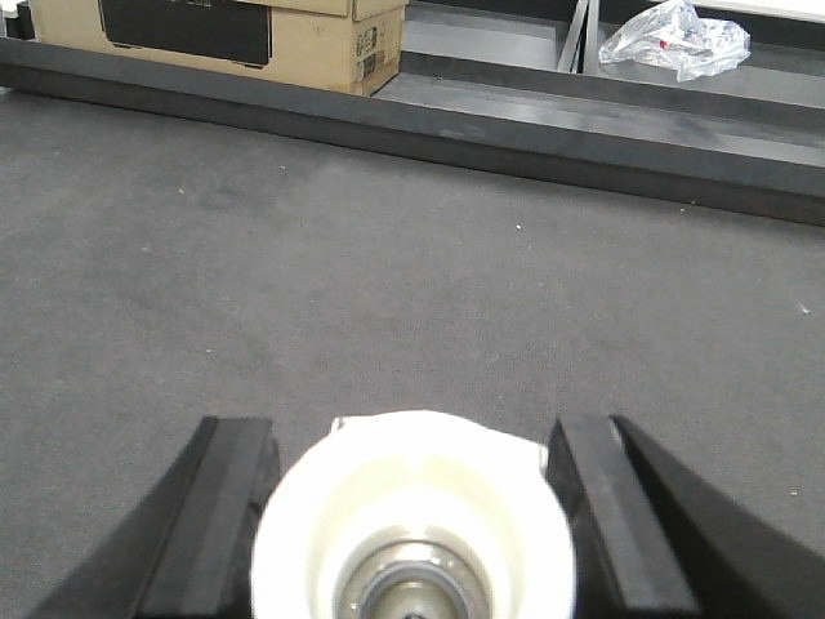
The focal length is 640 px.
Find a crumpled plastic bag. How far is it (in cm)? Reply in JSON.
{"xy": [670, 36], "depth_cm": 145.0}
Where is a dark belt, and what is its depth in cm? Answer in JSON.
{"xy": [322, 257], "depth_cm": 70.2}
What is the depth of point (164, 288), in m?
0.647
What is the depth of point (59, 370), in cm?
55.5
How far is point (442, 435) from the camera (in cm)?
10.8
